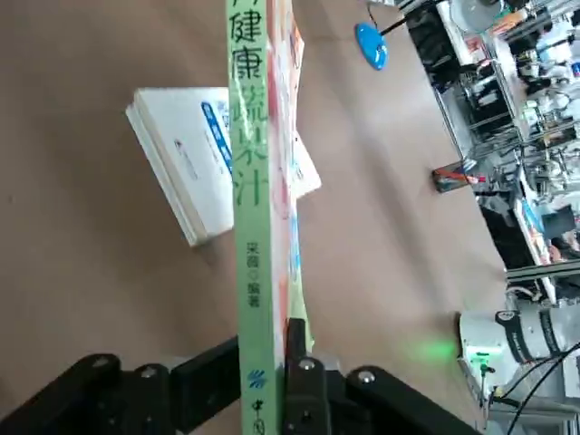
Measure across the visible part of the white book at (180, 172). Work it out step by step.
True size ≈ 17.0 cm
Endpoints: (176, 89), (184, 234)
Size in pixels = sqrt((184 - 176)^2 + (234 - 89)^2) = 145 px
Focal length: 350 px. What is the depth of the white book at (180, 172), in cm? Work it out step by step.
Depth = focal length * true size / size in pixels = 350 * 17.0 / 145 = 41.0 cm
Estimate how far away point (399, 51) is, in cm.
120.6
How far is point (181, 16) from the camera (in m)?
0.50
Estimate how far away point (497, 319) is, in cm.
87.3
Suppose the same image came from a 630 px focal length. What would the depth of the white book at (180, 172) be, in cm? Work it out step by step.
Depth = focal length * true size / size in pixels = 630 * 17.0 / 145 = 73.9 cm
